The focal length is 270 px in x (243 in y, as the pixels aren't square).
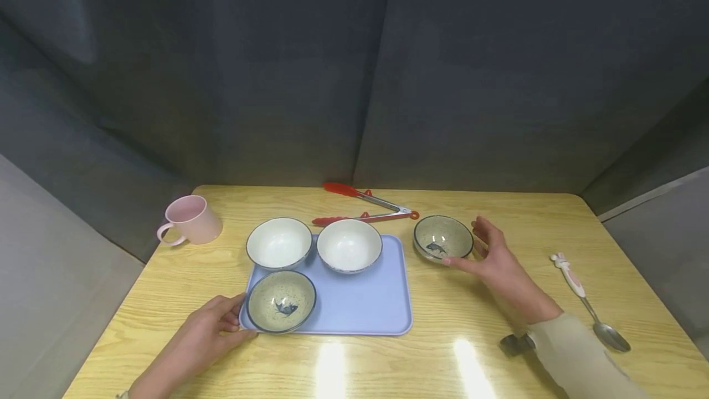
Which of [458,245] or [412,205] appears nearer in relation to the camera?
[458,245]

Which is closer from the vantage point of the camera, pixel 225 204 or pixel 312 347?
pixel 312 347

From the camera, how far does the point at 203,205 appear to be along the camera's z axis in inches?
22.23

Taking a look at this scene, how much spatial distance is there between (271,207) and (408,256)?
0.356 meters

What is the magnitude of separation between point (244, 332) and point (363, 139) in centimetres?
42.4

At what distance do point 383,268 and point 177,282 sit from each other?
414 millimetres

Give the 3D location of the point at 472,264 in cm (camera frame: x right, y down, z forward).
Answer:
(20.1, 11.6, 42.8)

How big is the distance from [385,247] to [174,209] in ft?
1.443

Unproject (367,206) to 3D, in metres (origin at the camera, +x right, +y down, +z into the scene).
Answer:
(0.055, 0.023, 0.671)

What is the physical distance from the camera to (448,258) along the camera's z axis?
456 millimetres

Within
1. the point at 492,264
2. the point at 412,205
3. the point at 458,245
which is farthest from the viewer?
the point at 412,205

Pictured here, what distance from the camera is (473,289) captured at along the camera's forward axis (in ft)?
1.690

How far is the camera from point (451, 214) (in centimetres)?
62.3

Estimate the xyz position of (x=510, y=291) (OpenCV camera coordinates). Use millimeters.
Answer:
(243, 152, 399)

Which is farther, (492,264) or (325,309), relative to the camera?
(325,309)

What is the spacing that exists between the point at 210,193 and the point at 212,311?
1.340 ft

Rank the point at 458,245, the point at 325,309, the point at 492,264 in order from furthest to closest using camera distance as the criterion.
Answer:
the point at 458,245 → the point at 325,309 → the point at 492,264

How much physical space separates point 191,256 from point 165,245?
0.242 ft

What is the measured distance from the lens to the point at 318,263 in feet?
1.824

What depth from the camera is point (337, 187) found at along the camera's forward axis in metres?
0.682

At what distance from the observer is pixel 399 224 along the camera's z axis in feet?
2.005

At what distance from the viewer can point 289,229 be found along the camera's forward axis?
56.7cm

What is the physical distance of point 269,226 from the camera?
55.4 cm
